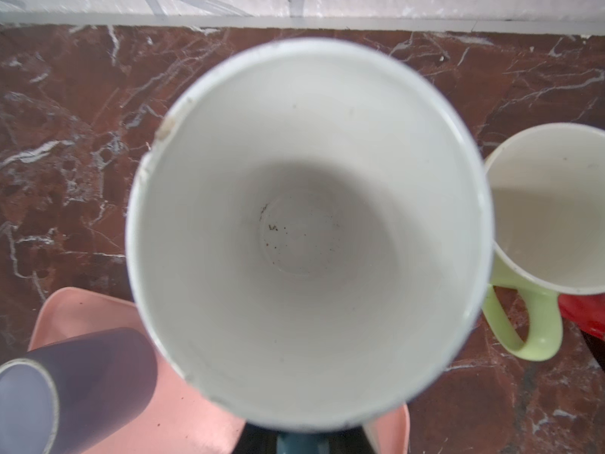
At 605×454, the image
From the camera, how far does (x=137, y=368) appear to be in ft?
0.76

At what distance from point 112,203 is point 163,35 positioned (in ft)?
0.71

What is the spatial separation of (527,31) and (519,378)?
0.30 meters

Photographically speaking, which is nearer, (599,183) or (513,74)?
(599,183)

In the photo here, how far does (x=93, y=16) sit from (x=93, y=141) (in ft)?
0.62

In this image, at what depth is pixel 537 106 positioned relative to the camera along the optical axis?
24.2 cm

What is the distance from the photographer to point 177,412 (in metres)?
0.24

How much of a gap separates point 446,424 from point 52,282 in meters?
0.43

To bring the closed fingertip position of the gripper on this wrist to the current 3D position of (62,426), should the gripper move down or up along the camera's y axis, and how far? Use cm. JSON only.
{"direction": "down", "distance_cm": 7.6}

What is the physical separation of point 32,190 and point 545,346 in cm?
52.0

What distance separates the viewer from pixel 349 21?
299 mm

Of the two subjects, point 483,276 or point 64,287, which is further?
point 64,287

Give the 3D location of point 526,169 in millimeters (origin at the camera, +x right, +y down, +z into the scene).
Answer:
(136, -33, 157)

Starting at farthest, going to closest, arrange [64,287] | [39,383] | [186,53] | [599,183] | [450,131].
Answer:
[186,53] → [64,287] → [39,383] → [599,183] → [450,131]

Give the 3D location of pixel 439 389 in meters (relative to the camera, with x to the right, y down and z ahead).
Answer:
(0.114, 0.127, 0.214)

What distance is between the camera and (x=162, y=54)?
0.33m

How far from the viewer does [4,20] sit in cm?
40.4

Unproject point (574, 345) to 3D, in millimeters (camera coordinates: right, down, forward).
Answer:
(216, 88, 205)

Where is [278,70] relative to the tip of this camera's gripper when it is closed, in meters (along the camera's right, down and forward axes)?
(-0.003, -0.083, -0.038)

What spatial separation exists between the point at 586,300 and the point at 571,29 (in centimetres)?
25.2

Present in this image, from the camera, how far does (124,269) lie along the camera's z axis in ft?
0.92

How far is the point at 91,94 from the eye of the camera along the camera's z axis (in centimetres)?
33.7

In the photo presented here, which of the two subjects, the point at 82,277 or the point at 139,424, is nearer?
the point at 139,424

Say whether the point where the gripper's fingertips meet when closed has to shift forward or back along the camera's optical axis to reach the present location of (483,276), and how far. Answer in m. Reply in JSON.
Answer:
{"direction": "back", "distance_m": 0.039}

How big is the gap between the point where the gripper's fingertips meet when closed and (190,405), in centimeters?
21.1

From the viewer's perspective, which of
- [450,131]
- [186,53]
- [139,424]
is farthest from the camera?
[186,53]

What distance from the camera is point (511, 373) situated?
0.21 m
